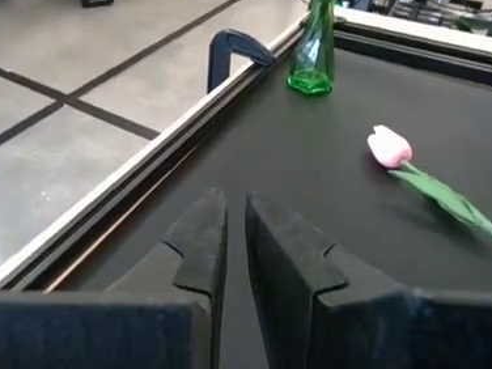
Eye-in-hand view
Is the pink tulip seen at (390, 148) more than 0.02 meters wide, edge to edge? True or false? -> True.
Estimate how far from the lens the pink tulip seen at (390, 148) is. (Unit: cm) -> Estimated at 41.4 centimeters.
